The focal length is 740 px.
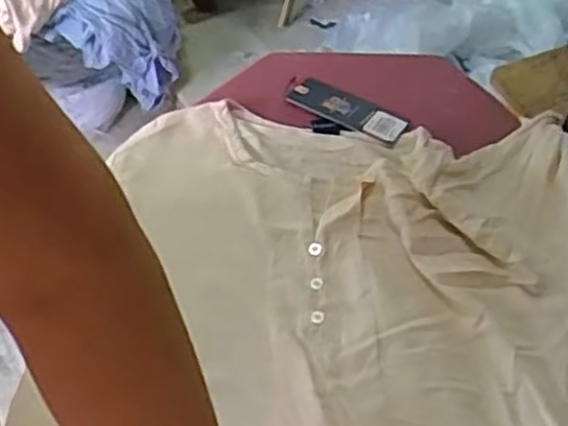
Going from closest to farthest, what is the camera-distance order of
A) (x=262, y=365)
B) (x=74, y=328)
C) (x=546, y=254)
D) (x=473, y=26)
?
1. (x=74, y=328)
2. (x=262, y=365)
3. (x=546, y=254)
4. (x=473, y=26)

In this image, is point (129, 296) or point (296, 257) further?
point (296, 257)

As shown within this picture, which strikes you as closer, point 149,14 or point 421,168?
point 421,168

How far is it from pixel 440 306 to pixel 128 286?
321 millimetres

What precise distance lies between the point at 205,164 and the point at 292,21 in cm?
149.1

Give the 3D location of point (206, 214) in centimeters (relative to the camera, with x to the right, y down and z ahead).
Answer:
(-6.7, 0.1, 63.7)

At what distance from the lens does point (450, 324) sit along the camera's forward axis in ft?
1.858

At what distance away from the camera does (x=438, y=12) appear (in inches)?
60.25

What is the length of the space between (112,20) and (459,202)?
3.755 feet

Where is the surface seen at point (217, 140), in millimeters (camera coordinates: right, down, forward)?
(-63, -69, 696)

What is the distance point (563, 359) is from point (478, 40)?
1.137 meters

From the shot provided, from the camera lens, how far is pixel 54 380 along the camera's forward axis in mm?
334

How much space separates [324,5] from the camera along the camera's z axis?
207.3cm

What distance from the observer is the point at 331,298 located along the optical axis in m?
0.578

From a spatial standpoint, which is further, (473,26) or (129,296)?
(473,26)

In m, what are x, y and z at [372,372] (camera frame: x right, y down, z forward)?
(0.064, 0.116, 0.542)

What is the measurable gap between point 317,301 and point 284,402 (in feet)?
0.286

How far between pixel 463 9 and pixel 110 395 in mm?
1363

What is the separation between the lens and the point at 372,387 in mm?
536

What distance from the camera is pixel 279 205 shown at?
2.120 feet

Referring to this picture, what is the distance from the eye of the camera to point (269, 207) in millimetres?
645

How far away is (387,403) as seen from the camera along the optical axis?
52.8 centimetres

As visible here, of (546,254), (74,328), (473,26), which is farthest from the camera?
(473,26)
